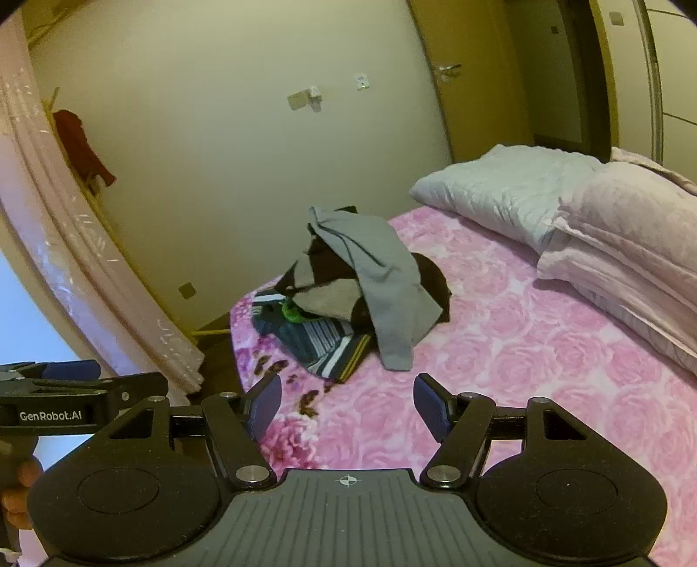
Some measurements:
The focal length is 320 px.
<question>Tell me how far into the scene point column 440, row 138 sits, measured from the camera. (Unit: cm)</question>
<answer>191.6 centimetres</answer>
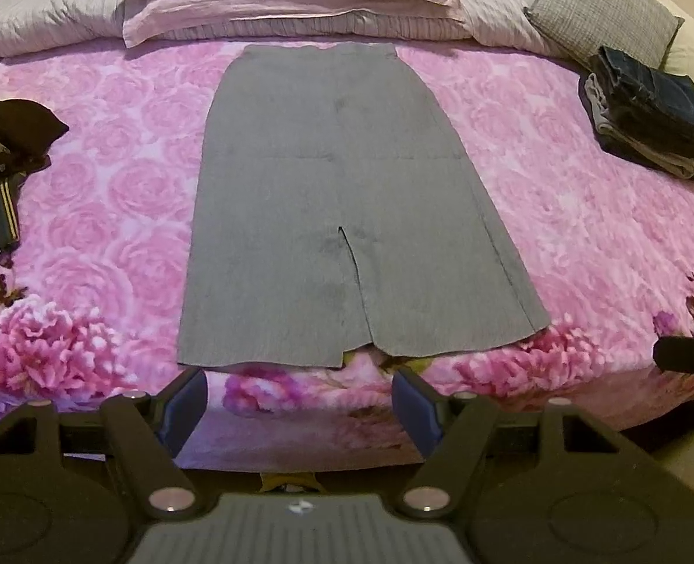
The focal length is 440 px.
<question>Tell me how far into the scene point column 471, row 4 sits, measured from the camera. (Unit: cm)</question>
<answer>86.6 centimetres</answer>
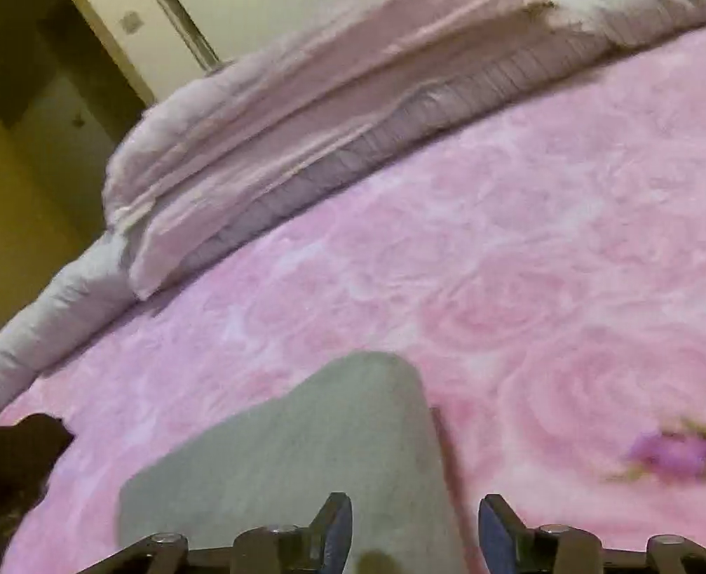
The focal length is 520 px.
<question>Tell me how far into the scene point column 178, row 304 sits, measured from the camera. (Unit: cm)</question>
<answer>77.5 centimetres</answer>
